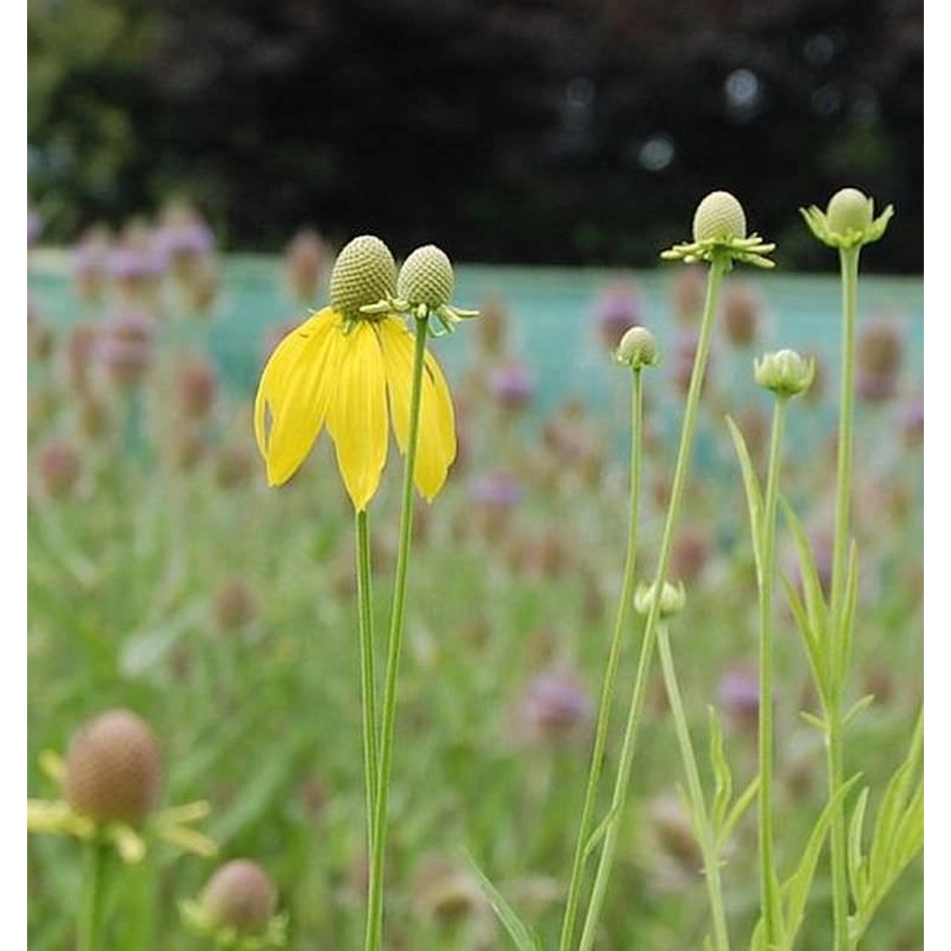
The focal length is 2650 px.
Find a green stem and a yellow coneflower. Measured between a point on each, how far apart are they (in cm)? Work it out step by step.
Green stem: pixel (768, 677), depth ≈ 53.1 cm
Yellow coneflower: pixel (353, 385), depth ≈ 53.8 cm
Gap in the image plane ≈ 10.2 cm
Depth gap = 53.8 - 53.1 = 0.7 cm
Straight-line distance = √(gap in the image plane² + depth gap²) = √(10.2² + 0.7²) = 10.2 cm
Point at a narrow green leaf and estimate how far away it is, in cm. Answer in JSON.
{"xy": [808, 865], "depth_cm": 55.0}
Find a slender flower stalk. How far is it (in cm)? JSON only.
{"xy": [621, 617], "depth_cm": 51.4}
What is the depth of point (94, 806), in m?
0.554
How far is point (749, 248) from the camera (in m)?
0.532
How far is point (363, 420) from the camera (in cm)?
53.9
